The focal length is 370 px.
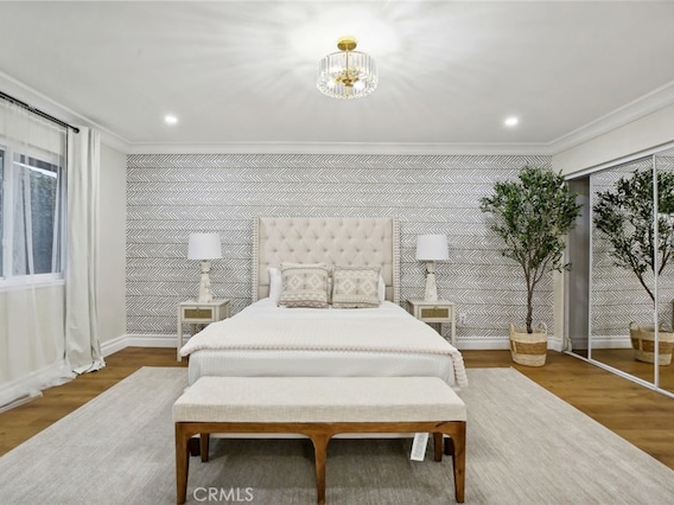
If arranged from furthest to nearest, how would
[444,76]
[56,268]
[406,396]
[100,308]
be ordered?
1. [100,308]
2. [56,268]
3. [444,76]
4. [406,396]

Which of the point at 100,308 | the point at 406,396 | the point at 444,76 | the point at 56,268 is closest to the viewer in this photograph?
the point at 406,396

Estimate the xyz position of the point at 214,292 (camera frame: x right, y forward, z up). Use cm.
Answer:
(-153, 462, -50)

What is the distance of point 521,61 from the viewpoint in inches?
102

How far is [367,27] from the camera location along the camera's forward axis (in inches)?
86.3

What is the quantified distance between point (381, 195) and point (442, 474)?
3.25 meters

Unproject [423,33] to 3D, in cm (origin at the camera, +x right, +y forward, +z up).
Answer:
(51, 225, 130)

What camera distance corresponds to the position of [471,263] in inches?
185

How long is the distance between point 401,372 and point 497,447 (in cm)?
76

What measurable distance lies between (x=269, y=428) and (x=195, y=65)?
7.97ft

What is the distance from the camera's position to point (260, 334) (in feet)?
8.18

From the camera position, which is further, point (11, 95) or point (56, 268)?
point (56, 268)

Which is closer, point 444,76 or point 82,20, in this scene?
point 82,20

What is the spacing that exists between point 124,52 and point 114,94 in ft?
2.65

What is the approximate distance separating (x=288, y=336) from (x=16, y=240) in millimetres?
2390

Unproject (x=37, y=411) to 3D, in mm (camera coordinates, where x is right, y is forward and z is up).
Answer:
(-2238, 2724, -1192)

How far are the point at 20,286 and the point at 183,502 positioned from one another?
2.38 meters

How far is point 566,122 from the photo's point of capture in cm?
387

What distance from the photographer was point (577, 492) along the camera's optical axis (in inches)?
75.3

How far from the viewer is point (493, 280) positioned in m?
4.71

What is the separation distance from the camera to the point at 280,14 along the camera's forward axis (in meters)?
2.07

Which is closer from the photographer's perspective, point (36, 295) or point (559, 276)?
point (36, 295)

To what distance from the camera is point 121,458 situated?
84.4 inches
